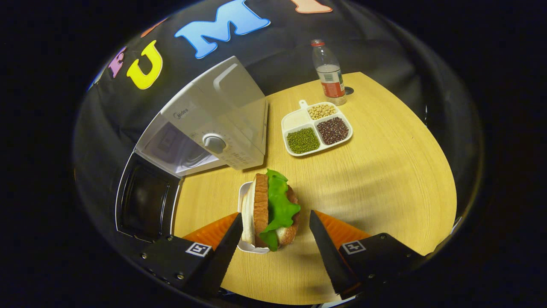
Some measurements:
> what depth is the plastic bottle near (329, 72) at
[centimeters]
Around 22.6 cm
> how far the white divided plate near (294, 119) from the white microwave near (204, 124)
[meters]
Around 0.232 m
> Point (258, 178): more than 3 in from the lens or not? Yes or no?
Yes
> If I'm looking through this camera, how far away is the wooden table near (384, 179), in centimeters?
Around 17.3 cm
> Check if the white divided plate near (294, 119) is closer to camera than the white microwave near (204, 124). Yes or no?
No
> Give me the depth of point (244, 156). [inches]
Around 10.7 in
